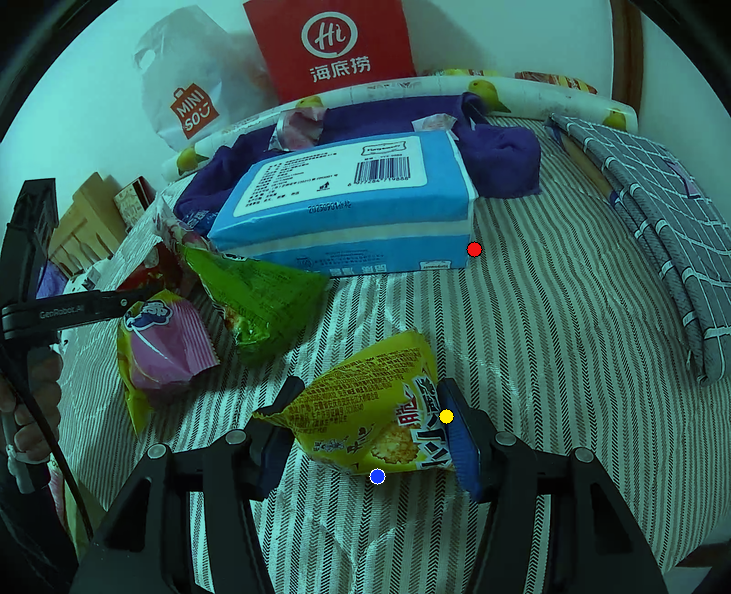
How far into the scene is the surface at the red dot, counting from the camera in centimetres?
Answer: I'd say 17.3 cm.
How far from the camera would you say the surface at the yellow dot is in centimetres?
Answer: Roughly 9.7 cm.
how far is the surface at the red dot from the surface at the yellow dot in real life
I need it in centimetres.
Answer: About 11.8 cm, straight-line.
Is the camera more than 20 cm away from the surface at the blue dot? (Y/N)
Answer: N
